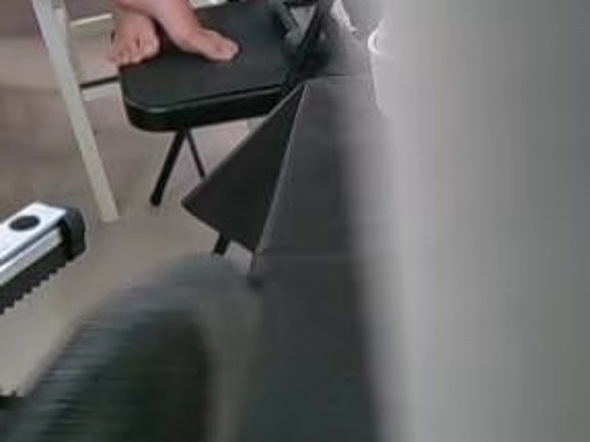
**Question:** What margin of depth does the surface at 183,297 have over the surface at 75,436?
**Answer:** Roughly 0.026 meters

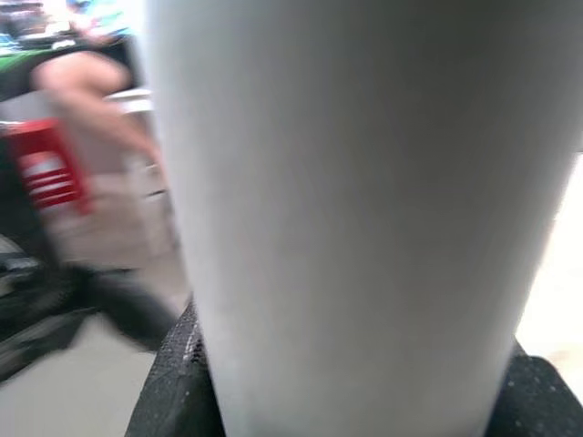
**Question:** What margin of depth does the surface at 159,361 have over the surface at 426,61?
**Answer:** Roughly 0.025 meters

